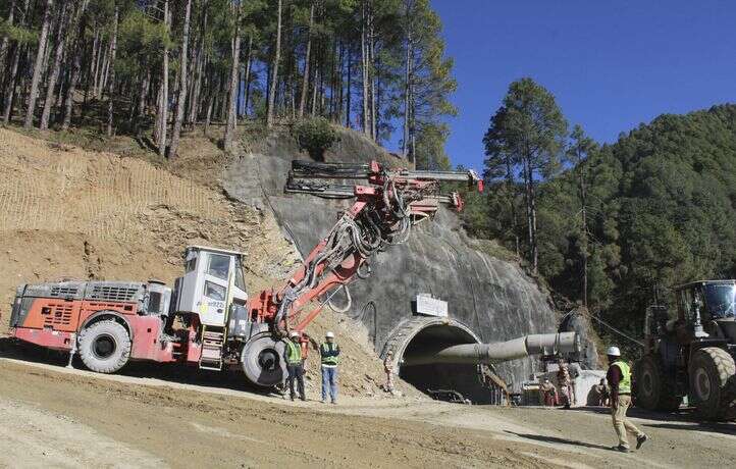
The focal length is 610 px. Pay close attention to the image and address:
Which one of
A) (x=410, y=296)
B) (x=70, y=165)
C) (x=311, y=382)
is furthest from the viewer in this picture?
(x=410, y=296)

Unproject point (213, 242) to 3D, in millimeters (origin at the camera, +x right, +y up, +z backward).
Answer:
(-5383, -267, -21281)

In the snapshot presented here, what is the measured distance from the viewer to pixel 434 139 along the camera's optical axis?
143 feet

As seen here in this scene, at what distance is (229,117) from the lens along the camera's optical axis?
25406mm

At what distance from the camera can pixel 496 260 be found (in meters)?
34.3

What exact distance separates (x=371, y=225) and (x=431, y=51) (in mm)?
26570

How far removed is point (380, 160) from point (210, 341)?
20817mm

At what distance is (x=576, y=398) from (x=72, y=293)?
17.7 meters

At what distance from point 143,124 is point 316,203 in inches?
440

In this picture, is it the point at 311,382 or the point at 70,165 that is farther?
the point at 70,165

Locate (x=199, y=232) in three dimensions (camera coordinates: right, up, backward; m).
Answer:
(-5.86, 0.05, -21.22)

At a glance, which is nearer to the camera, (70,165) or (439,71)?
(70,165)

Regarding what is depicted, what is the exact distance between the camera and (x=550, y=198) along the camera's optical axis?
1853 inches

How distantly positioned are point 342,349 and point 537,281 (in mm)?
20769

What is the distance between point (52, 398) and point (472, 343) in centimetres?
2078

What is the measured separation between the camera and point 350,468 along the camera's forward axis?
22.7 feet

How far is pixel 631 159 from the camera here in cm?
7925

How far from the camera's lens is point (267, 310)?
14.9 metres

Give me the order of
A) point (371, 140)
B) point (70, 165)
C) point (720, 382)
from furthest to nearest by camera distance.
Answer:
point (371, 140), point (70, 165), point (720, 382)

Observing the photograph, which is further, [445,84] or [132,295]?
[445,84]

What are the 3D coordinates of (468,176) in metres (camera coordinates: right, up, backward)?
(2.55, 1.46, -15.49)

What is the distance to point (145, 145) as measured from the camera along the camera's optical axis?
25.0 m

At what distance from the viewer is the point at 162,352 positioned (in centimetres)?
1323
